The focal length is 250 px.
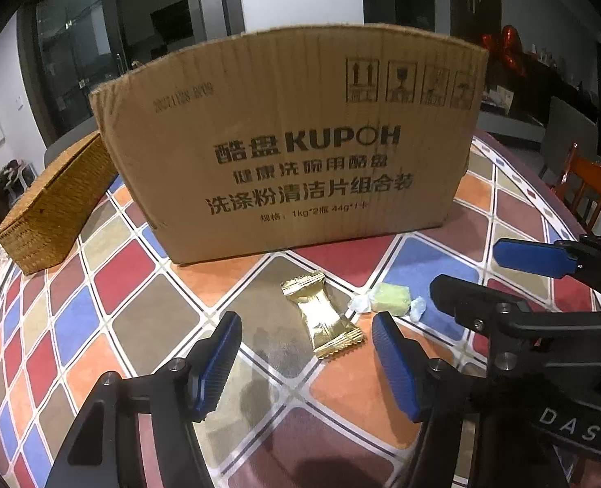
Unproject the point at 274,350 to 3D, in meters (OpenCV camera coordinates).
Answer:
(-0.016, 0.064, 0.141)

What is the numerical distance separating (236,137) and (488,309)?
13.9 cm

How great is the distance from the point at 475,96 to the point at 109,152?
0.221 meters

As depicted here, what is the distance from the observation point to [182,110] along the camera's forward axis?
0.335ft

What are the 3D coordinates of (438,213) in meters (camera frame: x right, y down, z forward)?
(0.110, -0.025, 0.179)

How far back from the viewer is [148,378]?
2.78 inches

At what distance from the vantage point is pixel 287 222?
169 mm

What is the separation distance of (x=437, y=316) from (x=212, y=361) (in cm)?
13.7

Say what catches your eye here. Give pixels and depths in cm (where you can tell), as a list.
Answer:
- clear twist wrapper (389, 299)
- woven wicker basket (56, 211)
- gold-wrapped snack (323, 316): 14.5 cm
- cardboard box marked KUPOH (297, 149): 12.9 cm
- wooden chair (599, 194)

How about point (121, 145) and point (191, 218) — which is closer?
point (121, 145)

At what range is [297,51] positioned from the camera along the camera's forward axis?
3.52 inches

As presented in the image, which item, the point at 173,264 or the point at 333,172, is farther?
the point at 173,264

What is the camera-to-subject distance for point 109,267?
0.669 feet

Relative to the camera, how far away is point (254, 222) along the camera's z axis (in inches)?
6.53

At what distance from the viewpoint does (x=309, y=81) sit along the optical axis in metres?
0.101

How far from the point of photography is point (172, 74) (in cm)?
8.7

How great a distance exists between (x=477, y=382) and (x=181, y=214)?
0.178 metres

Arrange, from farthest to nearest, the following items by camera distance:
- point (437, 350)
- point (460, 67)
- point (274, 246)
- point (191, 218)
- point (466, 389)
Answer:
point (274, 246) → point (191, 218) → point (437, 350) → point (460, 67) → point (466, 389)
